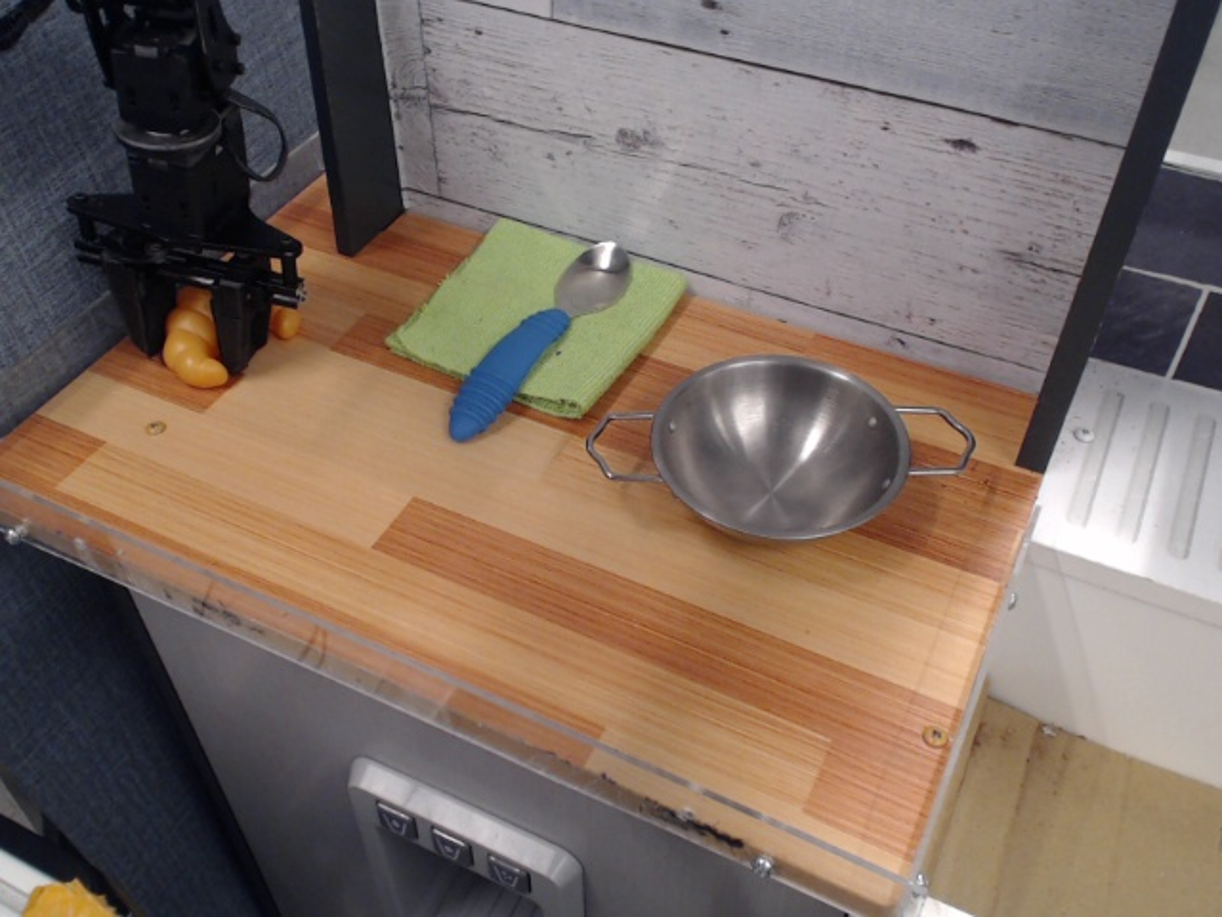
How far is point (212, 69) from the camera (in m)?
0.438
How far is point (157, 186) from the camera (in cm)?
46.5
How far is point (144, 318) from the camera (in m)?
0.514
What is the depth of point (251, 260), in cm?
49.3
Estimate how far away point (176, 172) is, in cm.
45.9
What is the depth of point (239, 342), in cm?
50.5
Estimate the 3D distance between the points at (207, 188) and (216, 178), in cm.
0.8
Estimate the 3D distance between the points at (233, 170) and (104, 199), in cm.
5.8
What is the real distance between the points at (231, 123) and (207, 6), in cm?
6.4
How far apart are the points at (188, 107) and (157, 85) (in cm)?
1.3
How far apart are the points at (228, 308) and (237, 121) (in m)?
0.078
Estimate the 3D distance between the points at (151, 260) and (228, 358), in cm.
5.1
